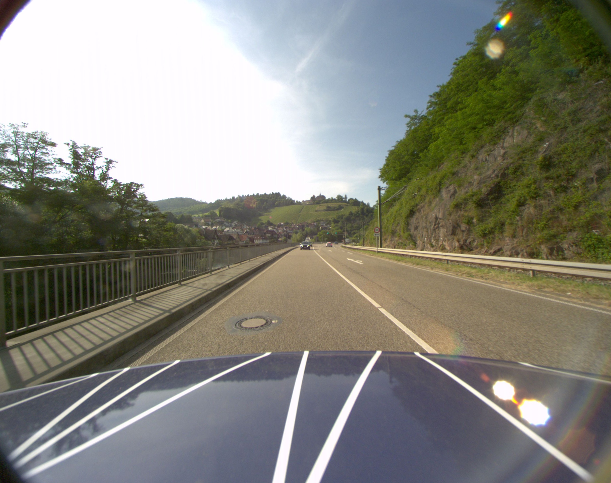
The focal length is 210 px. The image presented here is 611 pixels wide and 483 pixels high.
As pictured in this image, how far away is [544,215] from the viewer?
1364cm

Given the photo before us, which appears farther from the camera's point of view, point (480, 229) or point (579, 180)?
point (480, 229)

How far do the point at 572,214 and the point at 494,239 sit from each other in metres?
4.88

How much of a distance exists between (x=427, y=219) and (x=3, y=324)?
102ft

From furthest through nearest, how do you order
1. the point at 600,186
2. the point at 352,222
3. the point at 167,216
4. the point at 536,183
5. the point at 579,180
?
1. the point at 352,222
2. the point at 167,216
3. the point at 536,183
4. the point at 579,180
5. the point at 600,186

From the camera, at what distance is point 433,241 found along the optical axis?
2498cm

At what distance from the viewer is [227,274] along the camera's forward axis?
1013 centimetres

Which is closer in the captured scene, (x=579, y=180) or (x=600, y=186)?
(x=600, y=186)

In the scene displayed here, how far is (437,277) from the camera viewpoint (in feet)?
29.3

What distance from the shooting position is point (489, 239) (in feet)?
56.3

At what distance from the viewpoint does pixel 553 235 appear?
13001 mm

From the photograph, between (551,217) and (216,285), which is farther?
(551,217)

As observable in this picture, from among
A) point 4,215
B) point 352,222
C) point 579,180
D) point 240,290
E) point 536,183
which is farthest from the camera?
point 352,222

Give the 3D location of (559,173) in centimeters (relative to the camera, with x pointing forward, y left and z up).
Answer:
(1334, -1571, 434)

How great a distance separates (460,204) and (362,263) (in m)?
13.1

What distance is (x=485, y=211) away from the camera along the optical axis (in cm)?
1808

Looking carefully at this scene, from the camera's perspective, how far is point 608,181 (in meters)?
11.3

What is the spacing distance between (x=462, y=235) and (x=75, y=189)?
4321cm

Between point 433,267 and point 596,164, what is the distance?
443 inches

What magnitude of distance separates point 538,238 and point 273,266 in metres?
17.1

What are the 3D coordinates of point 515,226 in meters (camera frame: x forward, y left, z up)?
(15.16, -14.77, 1.24)

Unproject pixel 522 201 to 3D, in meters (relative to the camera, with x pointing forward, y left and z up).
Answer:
(14.98, -15.07, 2.94)

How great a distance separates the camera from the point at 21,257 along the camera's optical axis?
63.8ft
